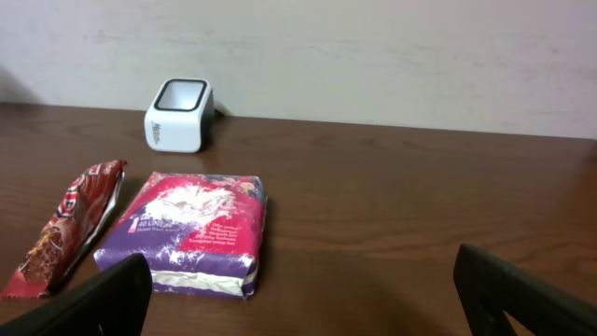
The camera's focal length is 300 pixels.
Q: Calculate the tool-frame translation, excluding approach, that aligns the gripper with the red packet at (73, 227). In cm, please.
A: 20.9 left / 9.7 down
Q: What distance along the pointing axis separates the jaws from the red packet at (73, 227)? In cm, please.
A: 15.9
